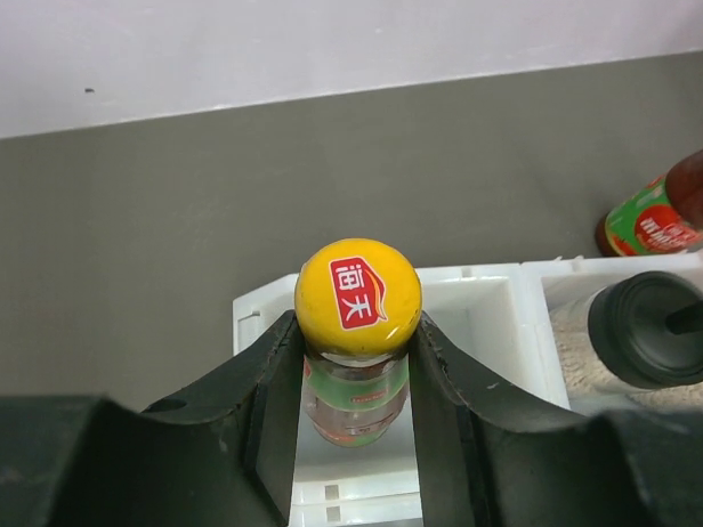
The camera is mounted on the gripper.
The distance from the camera to the yellow-capped bottle @ [357, 296] is 11.3 cm.
Checking pixel [243, 453] against pixel [614, 322], the one with less depth is pixel [243, 453].
The distance between the lens and pixel [539, 171] is 38.8 cm.
The depth at pixel [47, 108] is 34.1 cm.
